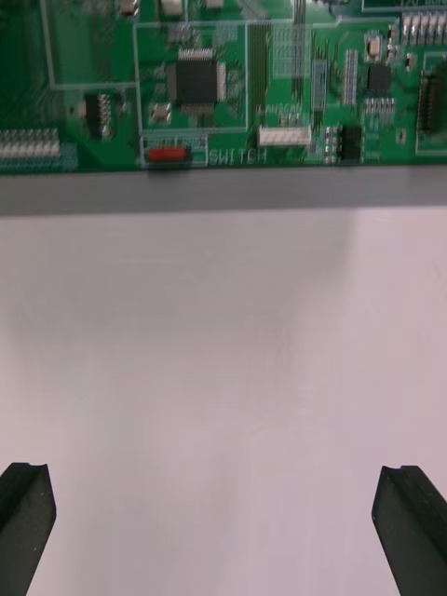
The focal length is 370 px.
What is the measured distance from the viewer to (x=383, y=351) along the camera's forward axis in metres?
0.252

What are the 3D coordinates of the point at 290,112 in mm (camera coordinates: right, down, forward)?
(17, -45, 87)

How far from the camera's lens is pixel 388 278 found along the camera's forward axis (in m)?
0.242

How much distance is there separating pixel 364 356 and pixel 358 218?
9.5 centimetres

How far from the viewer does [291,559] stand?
283 mm

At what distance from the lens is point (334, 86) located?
0.086 metres

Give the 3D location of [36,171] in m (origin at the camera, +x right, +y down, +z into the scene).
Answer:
(-0.046, -0.032, 0.091)

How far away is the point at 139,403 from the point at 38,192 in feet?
0.655

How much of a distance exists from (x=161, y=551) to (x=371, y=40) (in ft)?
1.092

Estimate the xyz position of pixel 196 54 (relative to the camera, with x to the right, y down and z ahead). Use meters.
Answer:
(-0.005, -0.056, 0.083)

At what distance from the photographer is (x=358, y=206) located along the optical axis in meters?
0.095

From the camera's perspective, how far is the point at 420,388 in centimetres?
25.3

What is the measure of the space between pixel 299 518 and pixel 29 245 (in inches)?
10.84

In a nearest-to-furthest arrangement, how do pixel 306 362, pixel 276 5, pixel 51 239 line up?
pixel 276 5
pixel 51 239
pixel 306 362

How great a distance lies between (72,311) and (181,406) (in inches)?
3.99

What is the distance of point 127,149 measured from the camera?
89mm

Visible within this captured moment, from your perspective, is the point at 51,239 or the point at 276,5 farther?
the point at 51,239

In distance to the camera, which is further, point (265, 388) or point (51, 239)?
point (265, 388)

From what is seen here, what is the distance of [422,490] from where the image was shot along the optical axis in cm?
8.6

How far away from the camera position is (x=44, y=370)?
25.7 centimetres

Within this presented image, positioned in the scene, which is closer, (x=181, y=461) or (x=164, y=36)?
(x=164, y=36)

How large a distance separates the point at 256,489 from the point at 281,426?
5.2 cm

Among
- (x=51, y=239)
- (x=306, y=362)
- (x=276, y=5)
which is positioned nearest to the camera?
(x=276, y=5)
